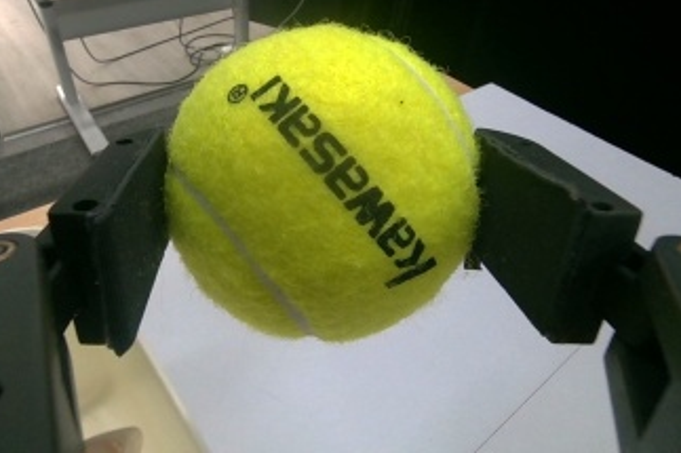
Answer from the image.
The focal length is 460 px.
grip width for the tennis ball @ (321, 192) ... 6.8 cm
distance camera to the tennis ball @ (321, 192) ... 8.8 cm
